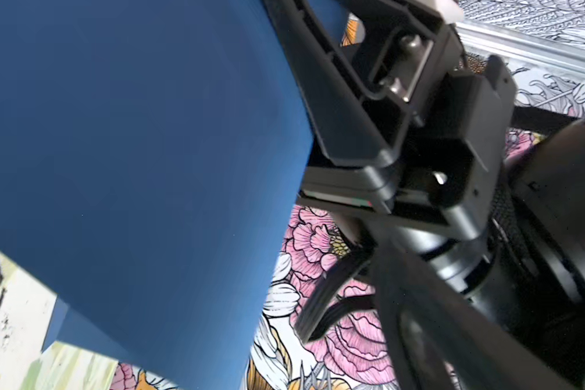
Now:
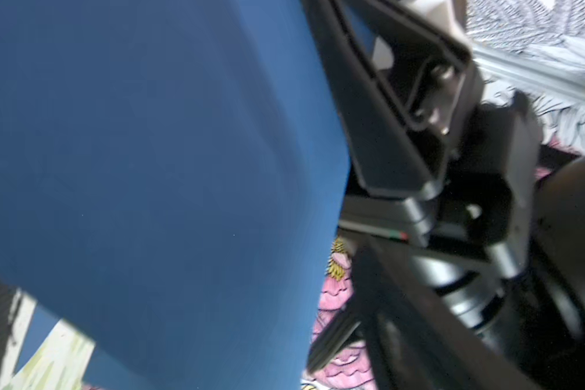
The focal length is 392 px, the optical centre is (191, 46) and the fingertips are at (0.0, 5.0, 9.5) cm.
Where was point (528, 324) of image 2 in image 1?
[522, 290]
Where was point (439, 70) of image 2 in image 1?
[407, 39]
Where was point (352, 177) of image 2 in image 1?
[315, 148]
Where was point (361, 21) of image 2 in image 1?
out of view
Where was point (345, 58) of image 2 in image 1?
[300, 33]
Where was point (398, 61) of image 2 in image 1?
[369, 34]
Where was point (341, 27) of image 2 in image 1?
[296, 3]
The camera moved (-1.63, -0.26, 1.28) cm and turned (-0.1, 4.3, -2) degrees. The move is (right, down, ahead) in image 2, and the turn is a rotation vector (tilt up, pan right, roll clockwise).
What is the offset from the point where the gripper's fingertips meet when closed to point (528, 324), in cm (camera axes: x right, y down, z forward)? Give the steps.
Same point in image 1: (522, 290)
Lens distortion: small
Corrected for the turn = (522, 290) rotated by (0.1, -4.3, 2) degrees = (466, 286)
Shift in x = 466 - 528 = -62 px
Pixels from centre = 466 - 191 = 275 px
Depth = (focal length * move right - pixels from centre * move ahead) / shift = (392 * (-1.63) - 275 * 1.28) / (-62) = (-638.96 - 352) / (-62) = -990.96 / (-62) = 16.0 cm
Right of the camera ≈ 13.8 cm
Down from the camera ≈ 10.7 cm
Offset = (right, down, depth) - fingertips = (13.8, 10.7, 16.0) - (0.0, 5.0, 9.5) = (13.8, 5.7, 6.5) cm
Is that point where the fingertips would close? no
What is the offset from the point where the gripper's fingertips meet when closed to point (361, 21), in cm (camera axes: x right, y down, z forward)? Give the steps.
Same point in image 1: out of view, so can't triangulate
Depth ≈ 14.1 cm
Right of the camera = (x - centre x) * depth / focal length = (361 - 191) * 14.1 / 392 = 6.1 cm
Down from the camera = (y - centre y) * depth / focal length = (21 - 46) * 14.1 / 392 = -0.9 cm
Offset = (right, down, depth) - fingertips = (6.1, -0.9, 14.1) - (0.0, 5.0, 9.5) = (6.1, -5.9, 4.6) cm
Is that point where the fingertips would close? no
